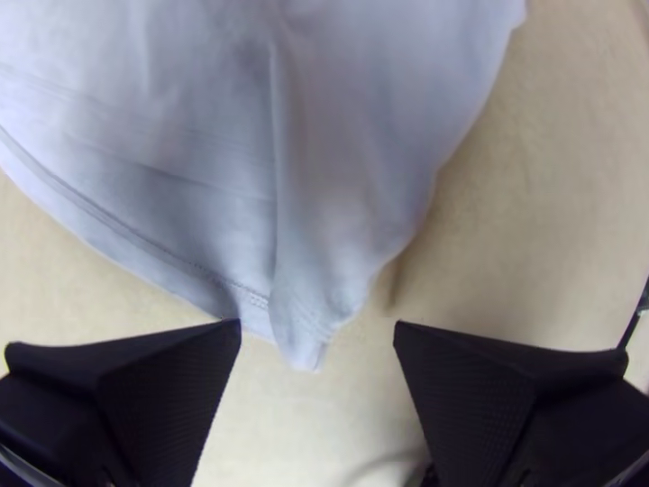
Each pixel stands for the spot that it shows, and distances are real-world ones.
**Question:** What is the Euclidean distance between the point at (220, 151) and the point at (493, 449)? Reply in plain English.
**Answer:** Roughly 12.8 centimeters in a straight line.

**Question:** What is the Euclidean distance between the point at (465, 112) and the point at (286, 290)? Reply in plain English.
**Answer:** Roughly 10.9 centimeters in a straight line.

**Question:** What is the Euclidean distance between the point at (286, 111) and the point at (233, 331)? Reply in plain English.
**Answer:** Roughly 8.4 centimeters in a straight line.

